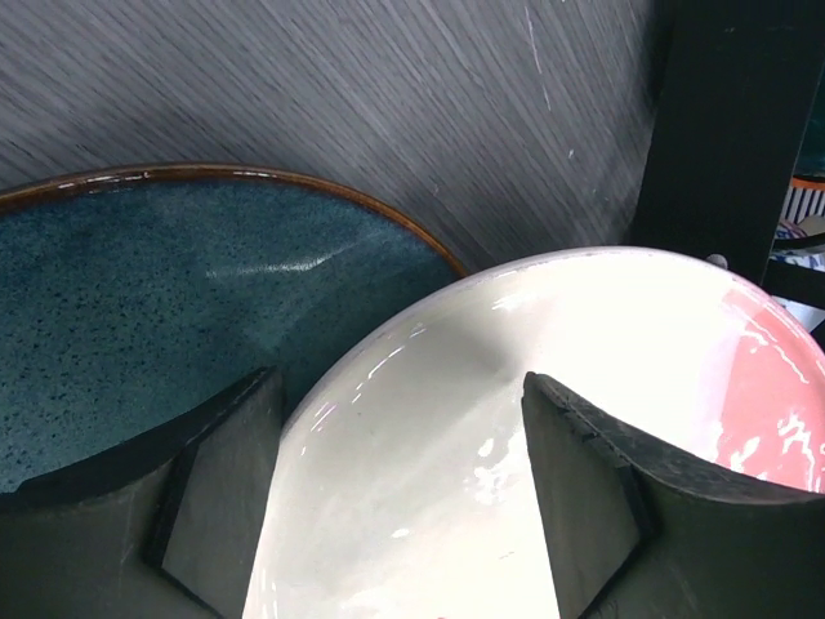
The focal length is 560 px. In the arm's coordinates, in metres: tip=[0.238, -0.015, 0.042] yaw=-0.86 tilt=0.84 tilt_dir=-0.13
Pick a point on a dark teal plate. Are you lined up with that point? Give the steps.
Dark teal plate: at (71, 315)
Spot straight below the gripper: (399, 379)
Offset right in the picture ≈ -0.069 m
Offset up in the picture ≈ 0.030 m
Picture right, in the arm's axes = (cos(yaw), sin(yaw)) = (cos(-0.86), sin(-0.86)) = (0.652, -0.758)
Picture up, in the arm's axes = (-sin(yaw), cos(yaw)) = (0.758, 0.652)
Move = offset right · picture right + offset up · picture up = -0.069 · (0.652, -0.758) + 0.030 · (0.758, 0.652) = (-0.022, 0.072) m
Target = tip + move = (0.238, -0.015) + (-0.022, 0.072) = (0.216, 0.057) m
Distance to move = √((-0.022)² + 0.072²) = 0.075 m
Lined up (within 0.02 m)? 0.075 ≥ 0.02, so no
